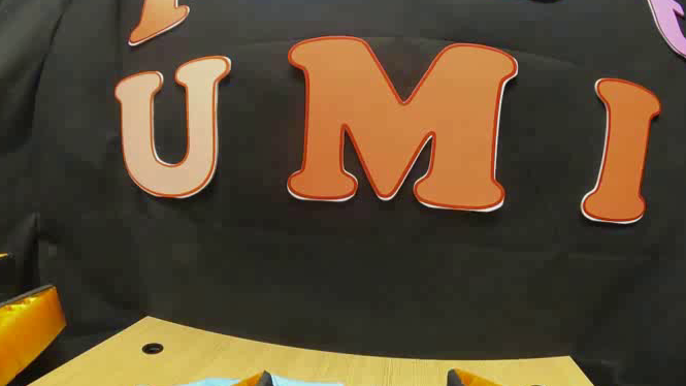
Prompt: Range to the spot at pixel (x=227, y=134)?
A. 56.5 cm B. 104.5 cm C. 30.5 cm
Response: A

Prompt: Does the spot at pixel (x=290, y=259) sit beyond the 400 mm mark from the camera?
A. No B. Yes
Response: B

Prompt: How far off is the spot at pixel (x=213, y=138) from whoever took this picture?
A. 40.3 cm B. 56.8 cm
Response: B

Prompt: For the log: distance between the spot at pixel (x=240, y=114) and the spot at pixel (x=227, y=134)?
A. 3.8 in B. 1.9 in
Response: B

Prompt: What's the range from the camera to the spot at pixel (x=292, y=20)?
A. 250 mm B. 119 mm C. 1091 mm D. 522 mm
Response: D

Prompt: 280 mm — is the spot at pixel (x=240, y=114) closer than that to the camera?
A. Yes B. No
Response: B

